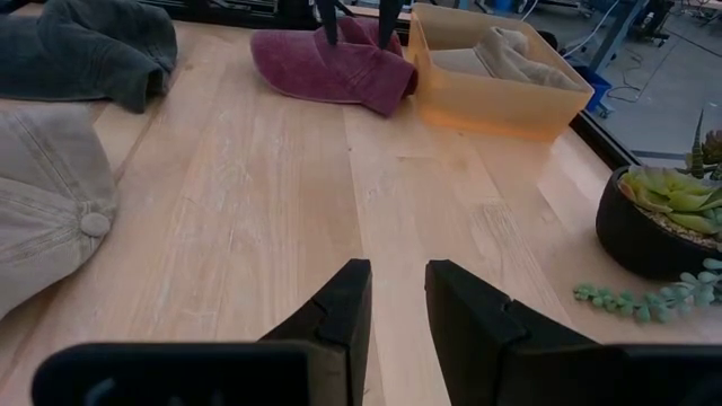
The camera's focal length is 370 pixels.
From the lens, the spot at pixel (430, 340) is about 22.8 centimetres away.
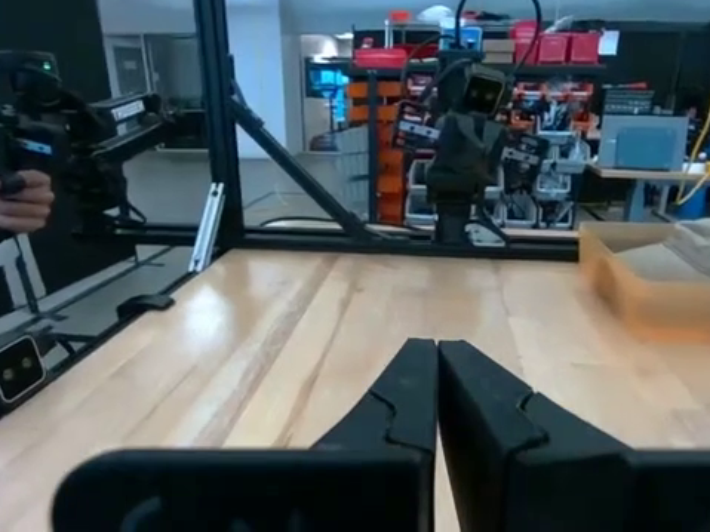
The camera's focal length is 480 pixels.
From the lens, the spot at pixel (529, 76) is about 224.2 centimetres away.
